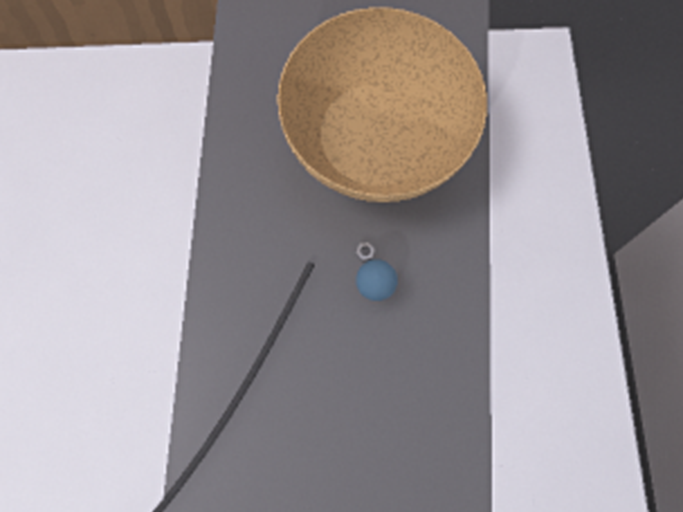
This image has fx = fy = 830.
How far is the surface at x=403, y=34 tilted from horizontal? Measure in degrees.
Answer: 70
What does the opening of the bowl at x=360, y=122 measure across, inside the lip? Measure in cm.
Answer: 15.6
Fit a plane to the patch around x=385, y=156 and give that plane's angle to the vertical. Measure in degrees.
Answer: 90
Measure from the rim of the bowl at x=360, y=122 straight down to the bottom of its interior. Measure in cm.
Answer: 6.4
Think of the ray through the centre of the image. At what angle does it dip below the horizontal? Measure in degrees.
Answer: 74
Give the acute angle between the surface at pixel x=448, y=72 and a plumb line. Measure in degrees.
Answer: 26
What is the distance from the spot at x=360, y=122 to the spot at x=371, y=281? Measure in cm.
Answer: 14.7
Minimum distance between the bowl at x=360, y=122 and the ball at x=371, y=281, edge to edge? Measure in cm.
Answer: 4.5
